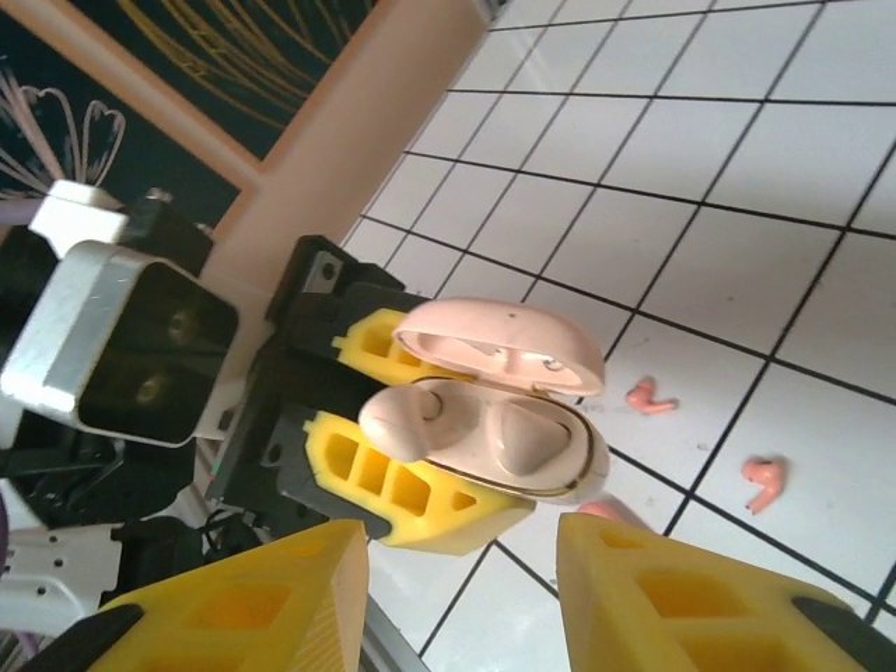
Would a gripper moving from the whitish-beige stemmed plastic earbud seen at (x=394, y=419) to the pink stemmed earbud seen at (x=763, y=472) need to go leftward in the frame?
No

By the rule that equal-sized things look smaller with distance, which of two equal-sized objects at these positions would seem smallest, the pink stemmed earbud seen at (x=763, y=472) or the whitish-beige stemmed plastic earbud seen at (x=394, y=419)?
The pink stemmed earbud

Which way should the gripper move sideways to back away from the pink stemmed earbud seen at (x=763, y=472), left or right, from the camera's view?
Left

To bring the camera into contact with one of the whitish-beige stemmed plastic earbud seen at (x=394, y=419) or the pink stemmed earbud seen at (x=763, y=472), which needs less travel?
The whitish-beige stemmed plastic earbud

